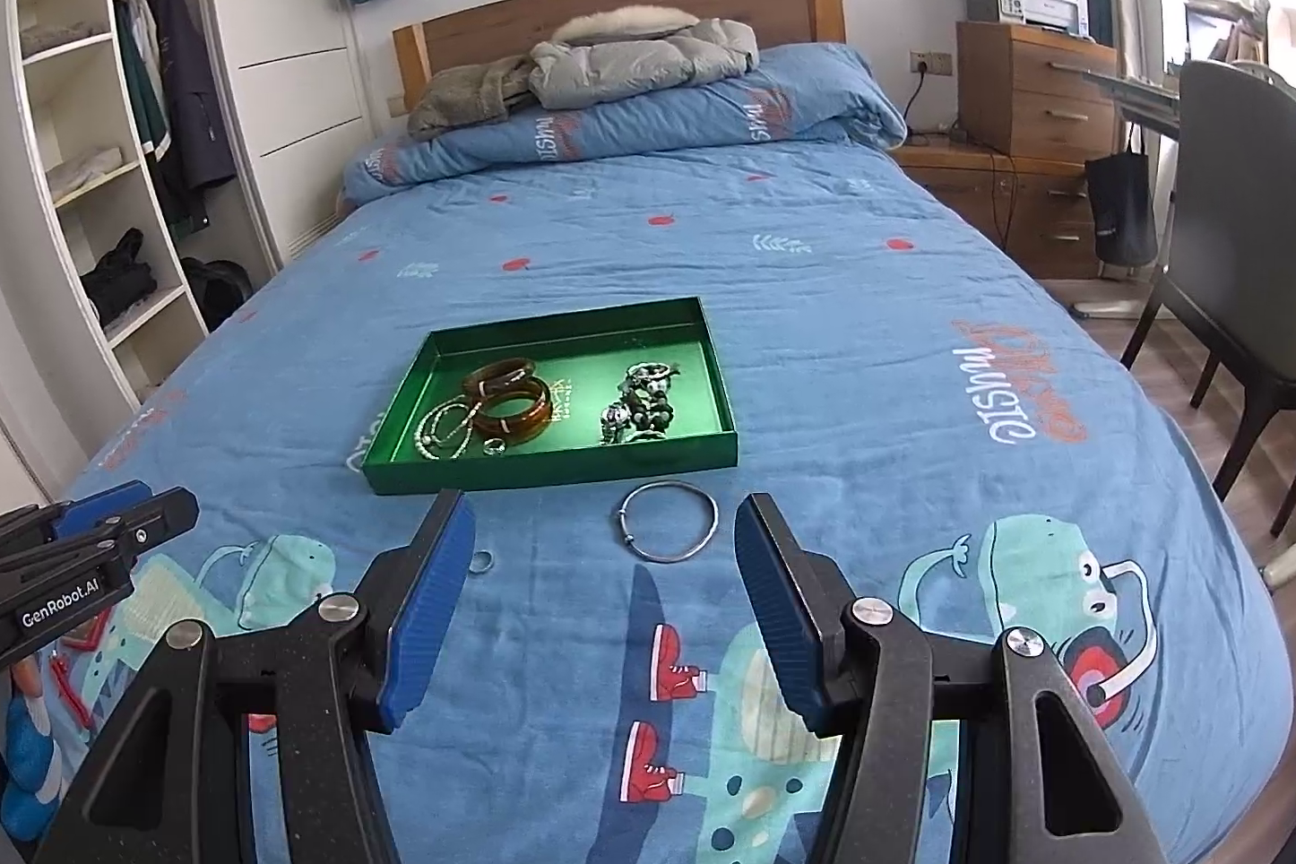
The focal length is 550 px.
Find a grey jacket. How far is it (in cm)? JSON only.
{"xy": [574, 74], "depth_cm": 128.4}
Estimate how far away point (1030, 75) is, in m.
1.133
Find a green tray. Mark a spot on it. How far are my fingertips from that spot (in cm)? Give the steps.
Where the fingertips would meet: at (610, 509), depth ≈ 12.9 cm
Green tray: at (584, 354), depth ≈ 56.7 cm
Ahead = object depth - fingertip depth = 56.7 - 12.9 = 43.8 cm
Right of the fingertips ≈ -2.3 cm
Down from the fingertips ≈ -3.9 cm
Distance = sqrt(ahead^2 + right^2 + down^2) = sqrt(43.8^2 + (-2.3)^2 + (-3.9)^2) = 44.0 cm
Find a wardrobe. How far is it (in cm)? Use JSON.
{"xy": [296, 71], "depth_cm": 146.8}
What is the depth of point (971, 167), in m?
1.327
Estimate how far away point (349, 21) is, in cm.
169.4
